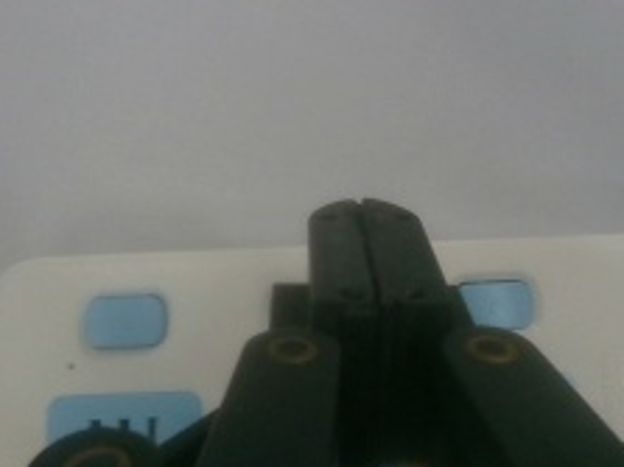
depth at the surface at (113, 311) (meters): 0.14
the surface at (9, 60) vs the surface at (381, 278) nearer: surface at (381, 278)
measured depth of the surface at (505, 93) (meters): 0.18
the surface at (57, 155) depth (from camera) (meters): 0.17
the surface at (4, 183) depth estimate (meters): 0.17
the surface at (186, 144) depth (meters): 0.18
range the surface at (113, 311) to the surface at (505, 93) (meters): 0.13
